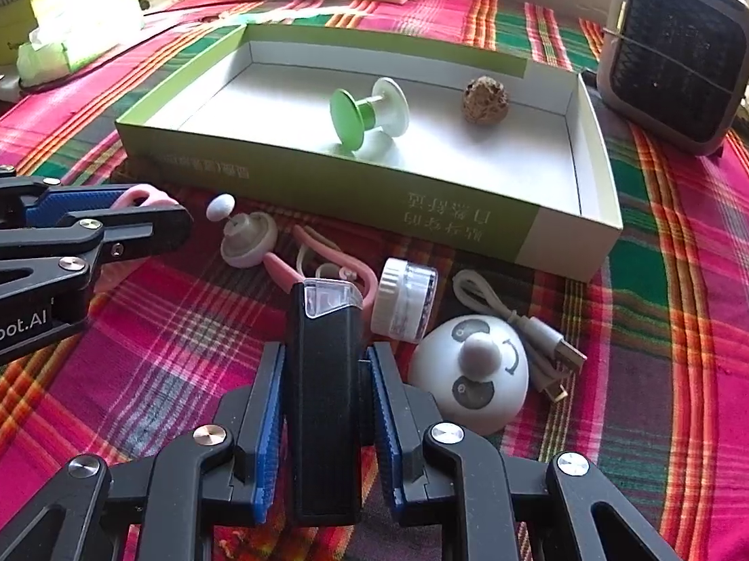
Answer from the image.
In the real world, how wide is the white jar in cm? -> 1.9
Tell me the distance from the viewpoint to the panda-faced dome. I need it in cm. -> 11.6
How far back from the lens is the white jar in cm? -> 13.1
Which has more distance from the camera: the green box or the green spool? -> green spool
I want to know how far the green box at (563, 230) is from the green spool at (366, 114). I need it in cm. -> 11.0
